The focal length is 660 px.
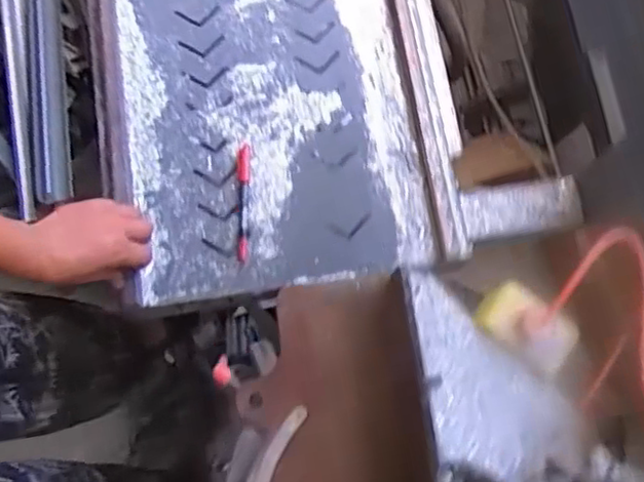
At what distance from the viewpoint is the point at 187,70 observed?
32.27 inches

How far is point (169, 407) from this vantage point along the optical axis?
1.39 meters

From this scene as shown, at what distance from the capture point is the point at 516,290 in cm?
73.3

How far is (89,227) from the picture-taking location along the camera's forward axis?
662mm

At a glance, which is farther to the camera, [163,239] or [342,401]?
[163,239]

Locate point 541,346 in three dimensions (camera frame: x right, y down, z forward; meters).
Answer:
(0.241, 0.115, 0.722)

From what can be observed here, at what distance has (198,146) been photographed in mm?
796

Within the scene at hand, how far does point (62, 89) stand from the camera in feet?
2.99

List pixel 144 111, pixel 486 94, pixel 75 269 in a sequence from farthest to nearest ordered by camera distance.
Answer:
1. pixel 486 94
2. pixel 144 111
3. pixel 75 269

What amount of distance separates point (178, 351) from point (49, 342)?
515mm

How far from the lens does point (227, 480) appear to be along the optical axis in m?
0.72

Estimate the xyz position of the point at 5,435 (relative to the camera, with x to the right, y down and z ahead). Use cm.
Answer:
(-41.0, 25.3, 86.7)

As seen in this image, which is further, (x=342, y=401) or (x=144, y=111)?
(x=144, y=111)

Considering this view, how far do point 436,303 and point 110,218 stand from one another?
1.185 ft

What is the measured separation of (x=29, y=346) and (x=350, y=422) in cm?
41.3

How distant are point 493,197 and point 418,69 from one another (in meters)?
0.18

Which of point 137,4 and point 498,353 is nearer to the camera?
point 498,353

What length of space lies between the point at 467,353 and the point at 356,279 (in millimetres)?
147

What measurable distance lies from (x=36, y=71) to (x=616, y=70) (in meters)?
0.74

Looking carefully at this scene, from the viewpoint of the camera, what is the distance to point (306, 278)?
29.73 inches

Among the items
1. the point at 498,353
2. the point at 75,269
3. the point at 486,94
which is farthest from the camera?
the point at 486,94

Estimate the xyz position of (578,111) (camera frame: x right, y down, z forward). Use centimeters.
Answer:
(55.0, -27.8, 140.9)

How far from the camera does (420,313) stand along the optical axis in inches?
28.76
